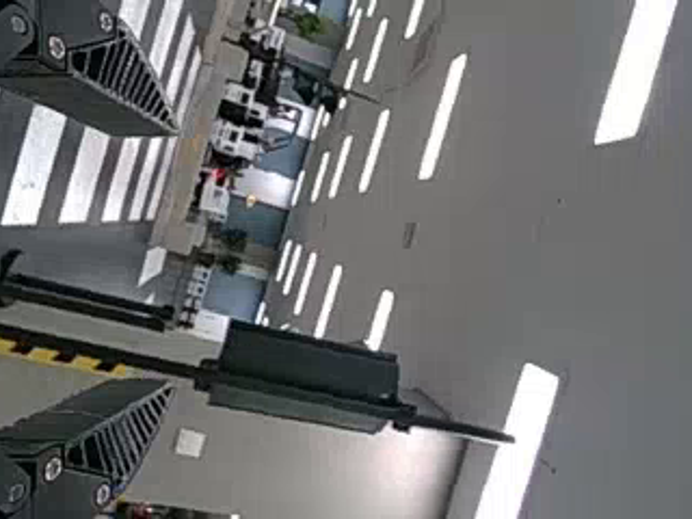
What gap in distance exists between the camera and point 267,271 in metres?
9.59

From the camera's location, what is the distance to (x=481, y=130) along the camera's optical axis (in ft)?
11.79

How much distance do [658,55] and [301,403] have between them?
2183 mm

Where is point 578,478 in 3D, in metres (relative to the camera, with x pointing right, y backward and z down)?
(0.938, -1.886, 0.888)

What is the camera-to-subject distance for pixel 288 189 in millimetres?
9771

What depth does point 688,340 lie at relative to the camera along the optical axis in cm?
162.4

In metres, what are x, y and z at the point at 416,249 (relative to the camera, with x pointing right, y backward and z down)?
(0.617, -4.129, -0.086)

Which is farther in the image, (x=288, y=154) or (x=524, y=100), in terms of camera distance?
(x=288, y=154)

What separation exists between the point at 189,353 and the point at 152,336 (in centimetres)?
21.2

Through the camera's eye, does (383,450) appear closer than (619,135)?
No

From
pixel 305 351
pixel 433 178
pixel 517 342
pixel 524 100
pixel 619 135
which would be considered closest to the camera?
pixel 305 351

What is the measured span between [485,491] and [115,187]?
135.20 inches

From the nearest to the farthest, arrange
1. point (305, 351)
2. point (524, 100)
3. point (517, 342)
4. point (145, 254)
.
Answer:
point (305, 351) → point (517, 342) → point (524, 100) → point (145, 254)

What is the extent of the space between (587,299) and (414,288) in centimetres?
188.2

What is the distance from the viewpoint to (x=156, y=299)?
7.09 m

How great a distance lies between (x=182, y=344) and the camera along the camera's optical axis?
8.034 feet

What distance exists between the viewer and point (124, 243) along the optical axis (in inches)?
179.63

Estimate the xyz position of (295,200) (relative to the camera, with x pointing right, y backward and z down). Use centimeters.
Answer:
(-107.4, -988.7, -125.8)

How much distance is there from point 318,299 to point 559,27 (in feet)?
15.09

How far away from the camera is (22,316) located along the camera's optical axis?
2.23 meters

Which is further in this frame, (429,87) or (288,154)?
(288,154)

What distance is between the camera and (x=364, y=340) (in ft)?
15.59

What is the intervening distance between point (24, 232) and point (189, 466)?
147.1 cm
